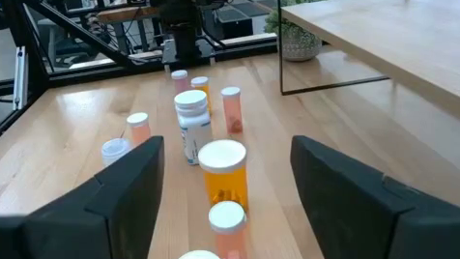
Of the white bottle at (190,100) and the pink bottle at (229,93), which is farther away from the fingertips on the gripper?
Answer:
the pink bottle
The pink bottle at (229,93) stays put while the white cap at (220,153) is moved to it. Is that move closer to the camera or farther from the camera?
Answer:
farther
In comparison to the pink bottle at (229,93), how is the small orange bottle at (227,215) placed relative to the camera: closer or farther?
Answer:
closer
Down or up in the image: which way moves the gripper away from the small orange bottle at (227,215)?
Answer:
up
